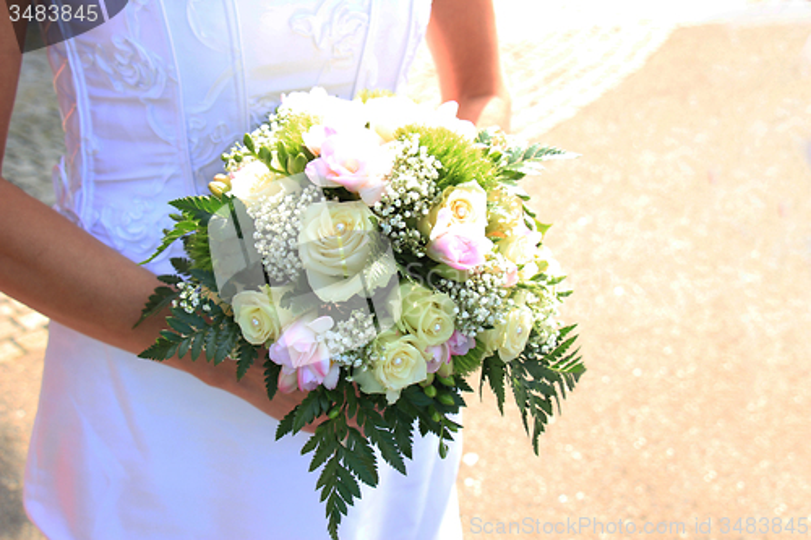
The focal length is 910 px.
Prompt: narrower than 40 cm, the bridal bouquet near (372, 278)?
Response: Yep

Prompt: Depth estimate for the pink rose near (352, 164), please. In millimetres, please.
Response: The camera is separated from the pink rose near (352, 164) by 588 mm.

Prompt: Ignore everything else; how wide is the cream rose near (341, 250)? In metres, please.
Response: Measured across, the cream rose near (341, 250) comes to 0.050 m.

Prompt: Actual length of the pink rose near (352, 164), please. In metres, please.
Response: The estimated length of the pink rose near (352, 164) is 0.054 m.

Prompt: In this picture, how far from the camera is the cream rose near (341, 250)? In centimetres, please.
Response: Relative to the camera, the cream rose near (341, 250) sits at a depth of 57.0 cm.

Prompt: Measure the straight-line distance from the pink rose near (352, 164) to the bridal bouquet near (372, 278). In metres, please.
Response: In the real scene, the pink rose near (352, 164) and the bridal bouquet near (372, 278) are separated by 0.075 m, point to point.

